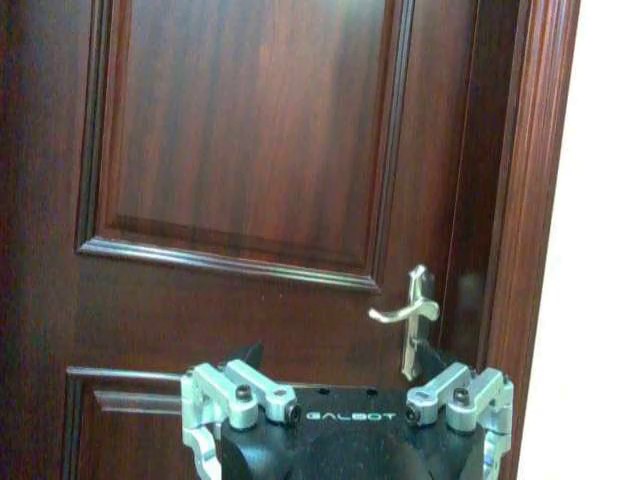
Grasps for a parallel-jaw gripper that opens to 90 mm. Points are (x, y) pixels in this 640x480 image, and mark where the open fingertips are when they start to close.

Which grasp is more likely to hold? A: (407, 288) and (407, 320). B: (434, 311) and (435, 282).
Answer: A

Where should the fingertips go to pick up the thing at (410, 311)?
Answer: [[398, 324], [399, 289]]

